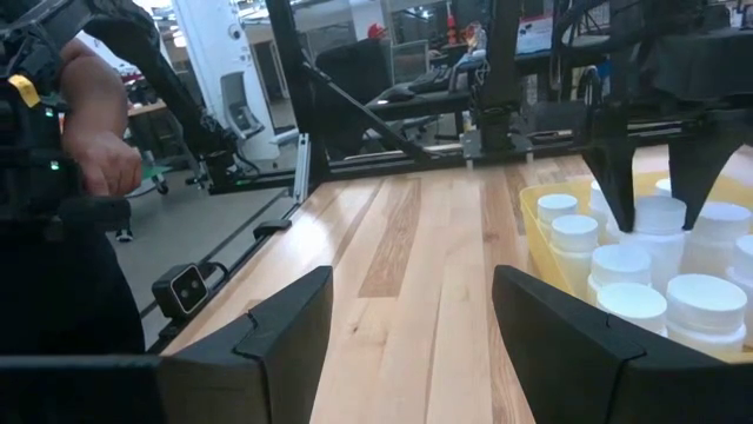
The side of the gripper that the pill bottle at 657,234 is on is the right.
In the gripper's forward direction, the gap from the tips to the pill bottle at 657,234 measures 157 millimetres.
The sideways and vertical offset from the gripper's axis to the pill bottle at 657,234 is 191 millimetres to the right and 55 millimetres down.
